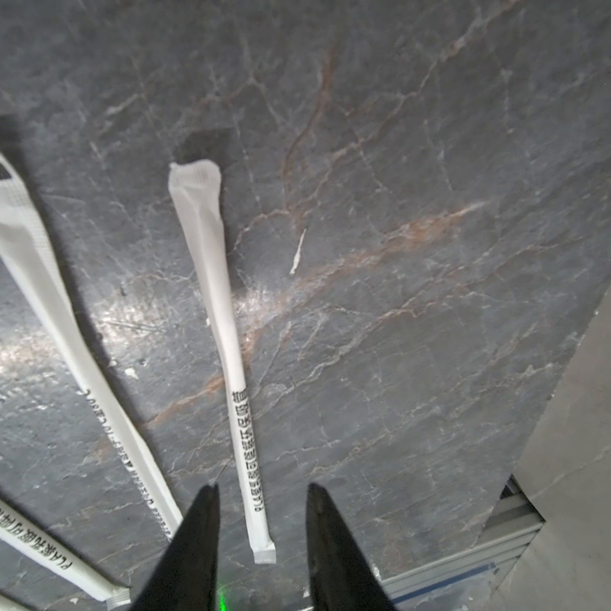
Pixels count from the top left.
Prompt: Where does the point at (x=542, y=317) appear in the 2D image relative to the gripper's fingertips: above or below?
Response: above

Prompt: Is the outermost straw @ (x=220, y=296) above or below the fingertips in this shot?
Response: above

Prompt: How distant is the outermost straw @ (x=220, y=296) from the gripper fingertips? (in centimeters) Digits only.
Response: 5.9

